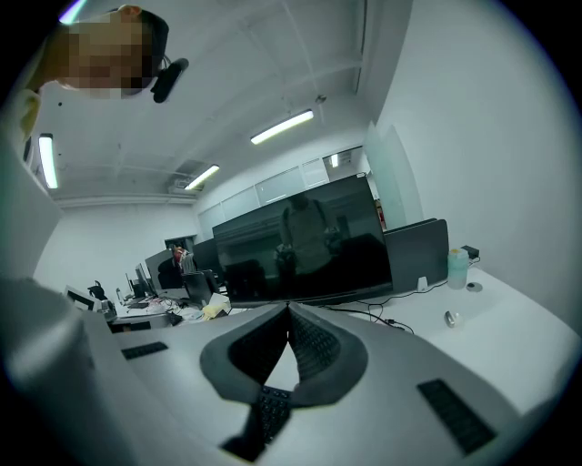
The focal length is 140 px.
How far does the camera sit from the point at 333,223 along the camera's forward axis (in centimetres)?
38.8

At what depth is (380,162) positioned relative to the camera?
1981 mm

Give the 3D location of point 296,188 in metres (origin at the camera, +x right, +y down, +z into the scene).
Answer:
(0.119, -1.015, 2.888)

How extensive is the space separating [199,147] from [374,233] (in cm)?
396.0

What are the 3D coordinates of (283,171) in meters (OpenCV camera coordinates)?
(-0.161, -1.431, 2.900)

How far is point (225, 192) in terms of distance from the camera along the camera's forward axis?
3.479 meters

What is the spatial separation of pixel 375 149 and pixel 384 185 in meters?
0.672

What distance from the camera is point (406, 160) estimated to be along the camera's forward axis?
1.415m

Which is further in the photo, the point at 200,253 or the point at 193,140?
the point at 193,140

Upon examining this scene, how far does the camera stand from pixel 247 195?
3.281 metres

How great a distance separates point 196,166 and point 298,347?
466.7cm

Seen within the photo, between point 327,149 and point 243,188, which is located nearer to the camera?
point 327,149

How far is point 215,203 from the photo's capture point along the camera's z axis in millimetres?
3640

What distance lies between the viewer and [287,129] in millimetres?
2684

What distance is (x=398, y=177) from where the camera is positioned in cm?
168.5

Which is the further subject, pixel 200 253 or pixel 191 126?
pixel 191 126

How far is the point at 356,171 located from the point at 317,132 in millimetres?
1188
